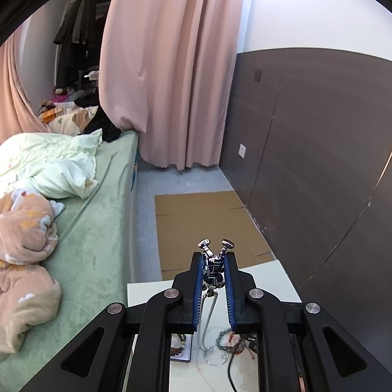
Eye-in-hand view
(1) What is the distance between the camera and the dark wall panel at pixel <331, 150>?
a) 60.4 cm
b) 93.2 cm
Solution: a
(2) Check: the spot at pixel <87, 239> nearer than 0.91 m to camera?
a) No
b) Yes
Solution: b
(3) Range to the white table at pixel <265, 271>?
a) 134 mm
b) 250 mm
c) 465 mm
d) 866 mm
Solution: c
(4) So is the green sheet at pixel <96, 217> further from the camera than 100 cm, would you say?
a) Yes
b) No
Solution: b
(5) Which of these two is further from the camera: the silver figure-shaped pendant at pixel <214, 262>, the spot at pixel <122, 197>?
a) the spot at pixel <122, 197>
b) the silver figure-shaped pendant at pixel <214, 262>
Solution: a
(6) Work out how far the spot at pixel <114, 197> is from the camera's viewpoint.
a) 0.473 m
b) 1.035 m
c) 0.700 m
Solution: c
